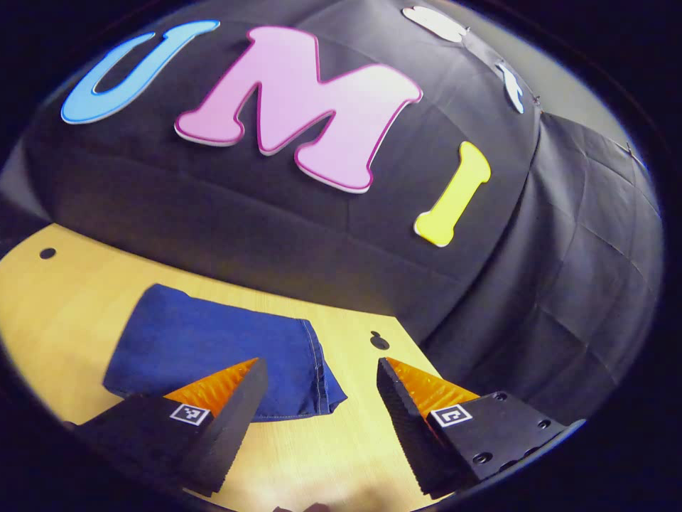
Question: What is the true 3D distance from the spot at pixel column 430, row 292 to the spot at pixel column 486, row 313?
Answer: Looks like 9.3 in.

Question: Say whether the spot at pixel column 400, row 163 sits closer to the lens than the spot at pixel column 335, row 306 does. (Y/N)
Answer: Y

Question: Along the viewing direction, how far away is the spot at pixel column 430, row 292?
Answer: Around 25.5 in.

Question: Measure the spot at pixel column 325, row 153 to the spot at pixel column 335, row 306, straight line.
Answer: Around 16.8 in, point to point.

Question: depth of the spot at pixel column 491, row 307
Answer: Depth: 24.4 in.

